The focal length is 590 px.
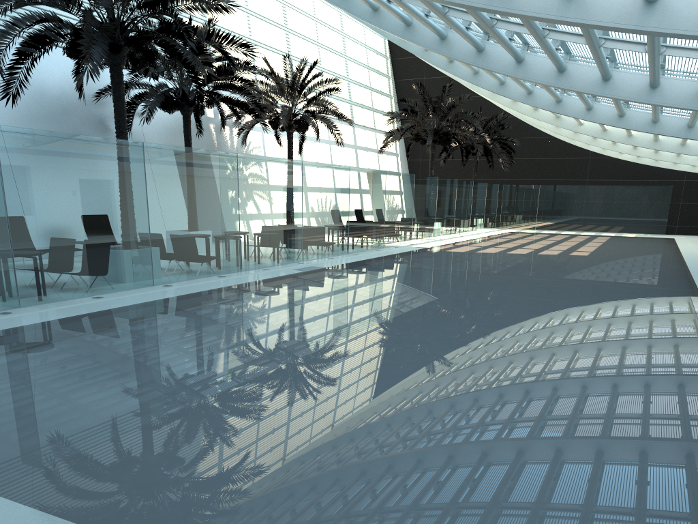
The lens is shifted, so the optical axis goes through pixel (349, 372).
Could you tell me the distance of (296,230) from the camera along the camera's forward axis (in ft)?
52.6

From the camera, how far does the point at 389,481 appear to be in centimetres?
390

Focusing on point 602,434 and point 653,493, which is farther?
point 602,434

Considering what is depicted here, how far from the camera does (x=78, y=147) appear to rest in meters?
9.72

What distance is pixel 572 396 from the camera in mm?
5673

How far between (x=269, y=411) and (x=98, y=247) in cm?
686

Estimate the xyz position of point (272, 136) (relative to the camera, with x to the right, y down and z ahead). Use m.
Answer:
(-3.33, -10.34, 26.06)

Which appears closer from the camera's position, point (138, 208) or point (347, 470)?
point (347, 470)

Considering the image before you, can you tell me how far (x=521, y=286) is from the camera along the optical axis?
12.8 metres

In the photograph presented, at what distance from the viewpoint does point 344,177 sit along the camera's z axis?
59.1 ft

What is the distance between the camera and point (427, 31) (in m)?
14.0

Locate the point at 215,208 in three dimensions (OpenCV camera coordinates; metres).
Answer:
(-2.92, -3.57, 12.94)

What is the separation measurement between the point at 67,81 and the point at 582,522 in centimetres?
1893

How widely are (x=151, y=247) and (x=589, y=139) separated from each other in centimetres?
2514

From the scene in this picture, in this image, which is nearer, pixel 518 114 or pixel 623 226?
pixel 518 114

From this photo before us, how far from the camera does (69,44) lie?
10.9m

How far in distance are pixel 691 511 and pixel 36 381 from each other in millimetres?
5651

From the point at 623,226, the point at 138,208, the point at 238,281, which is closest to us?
the point at 138,208

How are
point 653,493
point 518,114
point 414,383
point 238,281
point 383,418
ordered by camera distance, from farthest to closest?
point 518,114 → point 238,281 → point 414,383 → point 383,418 → point 653,493

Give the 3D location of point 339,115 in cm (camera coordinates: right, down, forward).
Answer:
(-34, -958, 2216)

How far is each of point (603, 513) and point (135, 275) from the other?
982cm

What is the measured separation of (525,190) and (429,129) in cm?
1124

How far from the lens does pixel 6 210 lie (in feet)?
28.9
